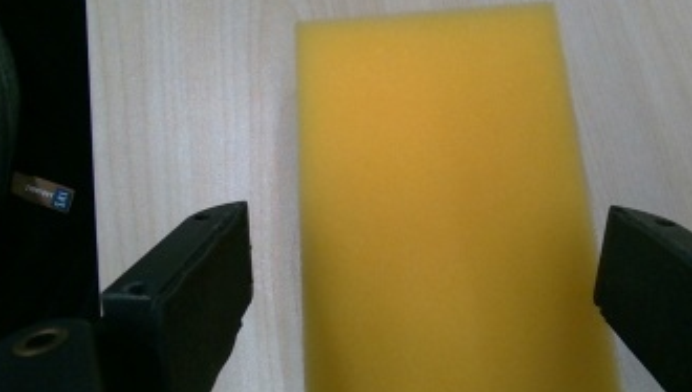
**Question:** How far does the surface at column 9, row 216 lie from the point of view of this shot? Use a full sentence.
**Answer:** In camera coordinates, the surface at column 9, row 216 has a depth of 26.1 centimetres.

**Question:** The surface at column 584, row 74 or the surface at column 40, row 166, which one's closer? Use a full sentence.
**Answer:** Checking the surface at column 40, row 166 against the surface at column 584, row 74, the one with less depth is the surface at column 584, row 74.

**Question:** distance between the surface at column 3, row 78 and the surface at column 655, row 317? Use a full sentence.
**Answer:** The surface at column 3, row 78 and the surface at column 655, row 317 are 32.3 centimetres apart.

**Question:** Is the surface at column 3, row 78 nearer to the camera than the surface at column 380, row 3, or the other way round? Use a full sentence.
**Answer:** Checking the surface at column 380, row 3 against the surface at column 3, row 78, the one with less depth is the surface at column 380, row 3.

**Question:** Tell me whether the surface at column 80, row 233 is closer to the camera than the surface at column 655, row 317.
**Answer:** No.

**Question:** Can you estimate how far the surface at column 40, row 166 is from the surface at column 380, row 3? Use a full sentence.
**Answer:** The vector from the surface at column 380, row 3 to the surface at column 40, row 166 has a length of 21.9 centimetres.

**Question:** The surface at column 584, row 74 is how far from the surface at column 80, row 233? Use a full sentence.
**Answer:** From the surface at column 80, row 233 to the surface at column 584, row 74 it is 26.2 centimetres.

